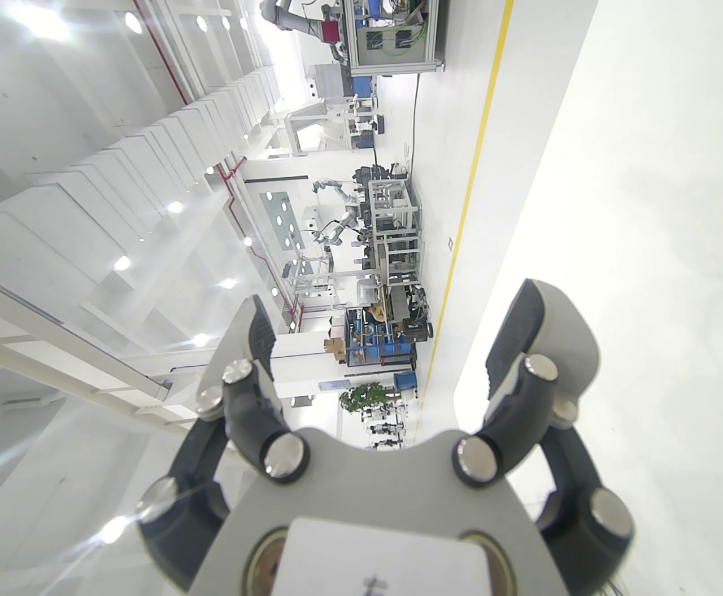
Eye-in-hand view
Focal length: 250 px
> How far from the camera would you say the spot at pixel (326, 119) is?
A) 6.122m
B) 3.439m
A)
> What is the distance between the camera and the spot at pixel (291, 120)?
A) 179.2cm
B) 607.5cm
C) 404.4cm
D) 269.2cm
B)
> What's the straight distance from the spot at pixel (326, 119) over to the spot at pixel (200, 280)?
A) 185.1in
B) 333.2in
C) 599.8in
A)
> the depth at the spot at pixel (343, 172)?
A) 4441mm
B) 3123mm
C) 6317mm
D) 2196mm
C)
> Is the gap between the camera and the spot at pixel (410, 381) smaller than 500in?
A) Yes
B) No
A)
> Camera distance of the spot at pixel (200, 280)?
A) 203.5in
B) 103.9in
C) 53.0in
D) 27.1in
A)
